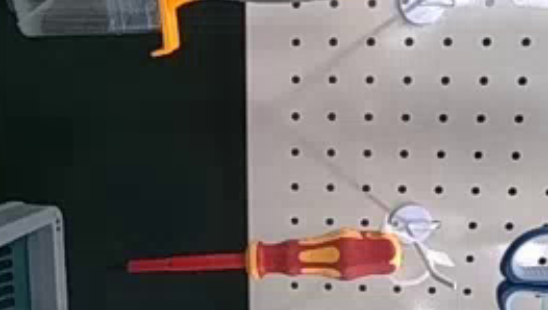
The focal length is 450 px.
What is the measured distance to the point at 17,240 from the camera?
0.956ft

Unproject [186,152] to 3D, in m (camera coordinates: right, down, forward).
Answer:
(-0.075, -0.002, 0.393)

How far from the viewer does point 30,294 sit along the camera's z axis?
295 millimetres

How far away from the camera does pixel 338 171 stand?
36.6 cm

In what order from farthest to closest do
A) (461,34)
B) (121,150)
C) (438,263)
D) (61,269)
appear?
1. (121,150)
2. (438,263)
3. (461,34)
4. (61,269)

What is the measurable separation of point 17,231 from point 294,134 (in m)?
0.203

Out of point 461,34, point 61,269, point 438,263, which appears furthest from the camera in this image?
point 438,263

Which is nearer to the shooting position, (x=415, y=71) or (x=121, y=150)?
(x=415, y=71)

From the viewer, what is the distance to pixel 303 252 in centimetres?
29.1

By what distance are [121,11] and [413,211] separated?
0.259 m

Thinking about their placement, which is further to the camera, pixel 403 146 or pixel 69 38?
pixel 69 38

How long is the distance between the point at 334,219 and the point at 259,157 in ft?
0.265

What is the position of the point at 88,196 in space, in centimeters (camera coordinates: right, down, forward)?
(-16.6, 3.7, 40.9)

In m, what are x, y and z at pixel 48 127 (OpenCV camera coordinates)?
(-0.197, -0.024, 0.399)

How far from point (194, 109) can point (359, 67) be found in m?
0.141

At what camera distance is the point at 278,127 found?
0.365 m

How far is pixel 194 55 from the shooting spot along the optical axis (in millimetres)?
376

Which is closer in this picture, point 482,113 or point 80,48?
point 482,113

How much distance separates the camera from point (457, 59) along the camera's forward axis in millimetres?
342

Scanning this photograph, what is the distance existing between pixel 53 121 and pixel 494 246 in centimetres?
38.8

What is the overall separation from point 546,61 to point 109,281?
0.415m

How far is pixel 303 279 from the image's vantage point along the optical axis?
1.263 feet

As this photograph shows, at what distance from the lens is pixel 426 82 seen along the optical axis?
0.347m
